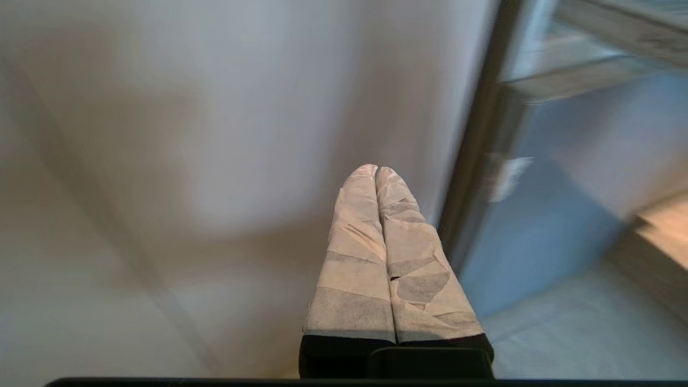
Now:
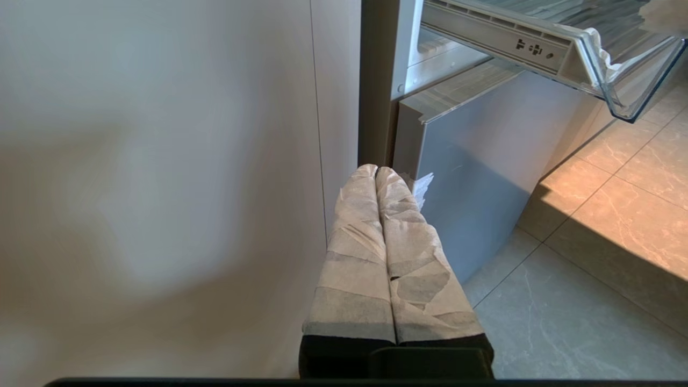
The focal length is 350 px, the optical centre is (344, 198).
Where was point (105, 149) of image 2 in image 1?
[181, 120]
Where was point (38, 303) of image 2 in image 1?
[113, 257]
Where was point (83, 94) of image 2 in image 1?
[170, 68]
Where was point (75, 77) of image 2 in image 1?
[166, 52]
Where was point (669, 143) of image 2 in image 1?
out of view
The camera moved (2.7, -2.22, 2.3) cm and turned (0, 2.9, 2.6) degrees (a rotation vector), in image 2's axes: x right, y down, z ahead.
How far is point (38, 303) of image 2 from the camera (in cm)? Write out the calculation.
Match in image 1: (113, 257)
Lens distortion: small
Without the rotation = (113, 257) rotated by (0, -2.9, -2.6) degrees = (90, 270)
Shift in x = 90 - 38 = 52 px
Pixels from centre = 90 - 344 = -254 px
Depth = (focal length * move right - pixels from centre * move ahead) / shift = (350 * 2.7 - (-254) * 2.3) / 52 = (945 - (-584.2)) / 52 = 1529.2 / 52 = 29.4 cm
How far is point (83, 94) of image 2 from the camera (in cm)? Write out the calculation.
Match in image 1: (170, 68)
Lens distortion: small
Without the rotation = (170, 68) rotated by (0, -2.9, -2.6) degrees = (141, 73)
Shift in x = 141 - 83 = 58 px
Pixels from centre = 141 - 344 = -203 px
Depth = (focal length * move right - pixels from centre * move ahead) / shift = (350 * 2.7 - (-203) * 2.3) / 58 = (945 - (-466.9)) / 58 = 1411.9 / 58 = 24.3 cm
